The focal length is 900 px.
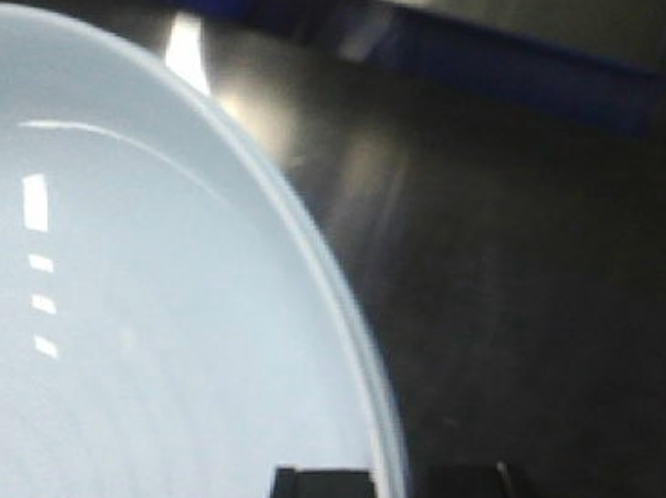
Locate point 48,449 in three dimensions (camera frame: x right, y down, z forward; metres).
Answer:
(-0.049, 0.035, 0.160)

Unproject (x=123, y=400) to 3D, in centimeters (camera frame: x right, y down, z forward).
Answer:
(-3.5, 2.6, 15.7)

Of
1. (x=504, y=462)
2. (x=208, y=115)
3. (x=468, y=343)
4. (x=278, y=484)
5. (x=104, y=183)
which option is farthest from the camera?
(x=468, y=343)

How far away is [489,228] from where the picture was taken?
0.39 meters

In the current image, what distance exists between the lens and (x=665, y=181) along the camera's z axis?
1.305 feet

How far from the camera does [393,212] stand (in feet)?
1.33

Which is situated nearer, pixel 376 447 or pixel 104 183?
pixel 376 447

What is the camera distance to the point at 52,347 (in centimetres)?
16.1

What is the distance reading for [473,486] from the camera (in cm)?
10.3

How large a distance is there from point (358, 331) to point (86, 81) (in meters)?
0.06

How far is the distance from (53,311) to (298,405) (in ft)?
0.16

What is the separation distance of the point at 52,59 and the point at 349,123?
0.29 meters

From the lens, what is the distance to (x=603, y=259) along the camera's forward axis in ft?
1.24

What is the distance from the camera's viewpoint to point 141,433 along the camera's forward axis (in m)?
0.15

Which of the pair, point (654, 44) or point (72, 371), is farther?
point (654, 44)

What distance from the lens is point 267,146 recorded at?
1.399 ft

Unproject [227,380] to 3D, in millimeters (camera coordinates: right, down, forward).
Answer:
(-17, 21, 149)

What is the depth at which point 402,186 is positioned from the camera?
1.349 ft

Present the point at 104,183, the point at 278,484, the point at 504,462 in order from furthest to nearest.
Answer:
the point at 504,462
the point at 104,183
the point at 278,484

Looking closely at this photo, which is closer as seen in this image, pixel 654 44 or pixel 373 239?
pixel 654 44

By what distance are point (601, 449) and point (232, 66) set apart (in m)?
0.23

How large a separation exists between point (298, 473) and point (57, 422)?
0.213 ft

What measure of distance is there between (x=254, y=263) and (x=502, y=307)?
0.24 meters
